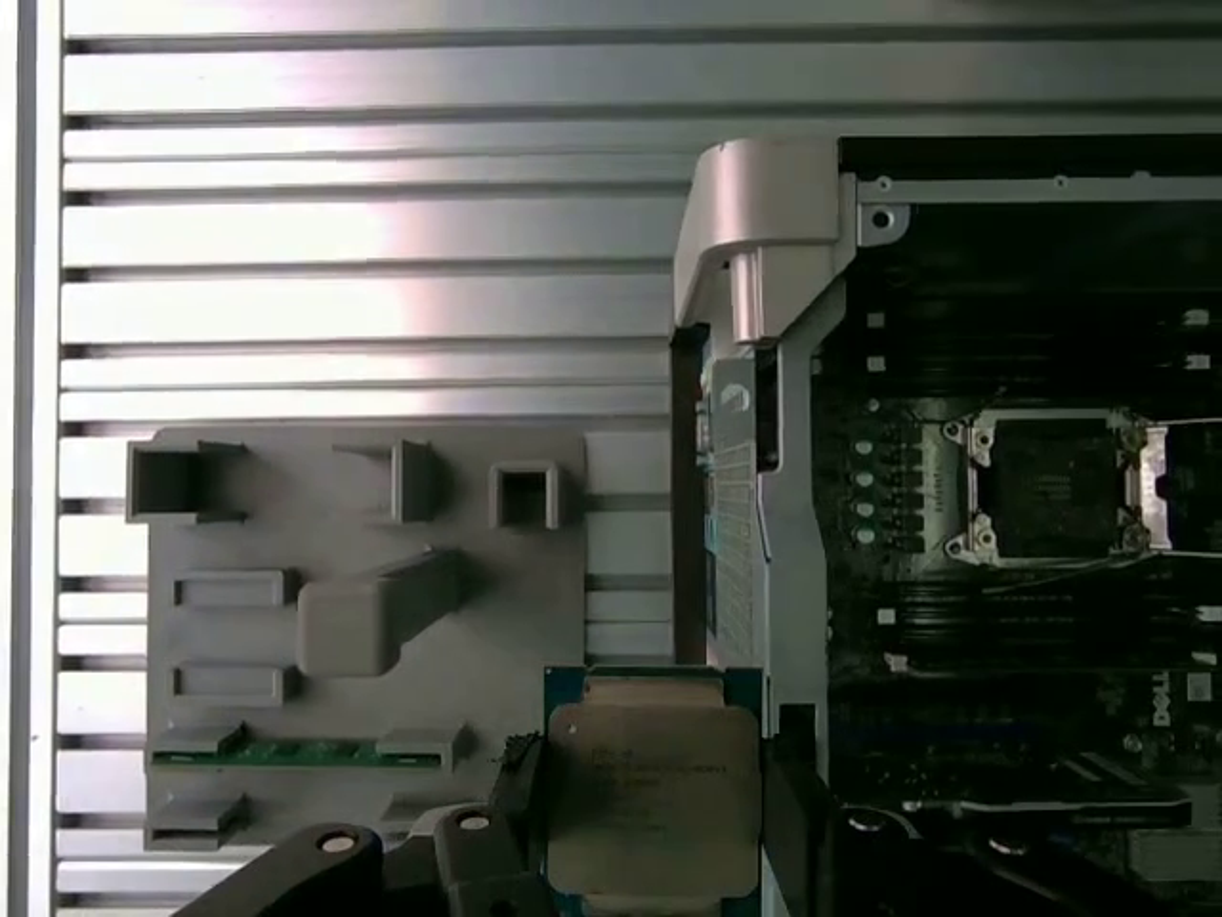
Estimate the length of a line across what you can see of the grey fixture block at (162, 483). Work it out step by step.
True size ~ 4.5 cm
Opposite edges: (128, 483), (224, 483)
Apparent size = 224 - 128 = 96 px
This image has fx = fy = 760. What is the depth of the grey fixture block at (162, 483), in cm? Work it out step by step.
Distance = focal length * true size / apparent size = 760 * 4.5 / 96 = 35.6 cm
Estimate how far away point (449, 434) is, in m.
0.378
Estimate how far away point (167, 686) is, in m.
0.373
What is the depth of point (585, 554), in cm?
37.7
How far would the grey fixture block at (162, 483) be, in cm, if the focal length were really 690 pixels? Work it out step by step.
Distance = focal length * true size / apparent size = 690 * 4.5 / 96 = 32.3 cm
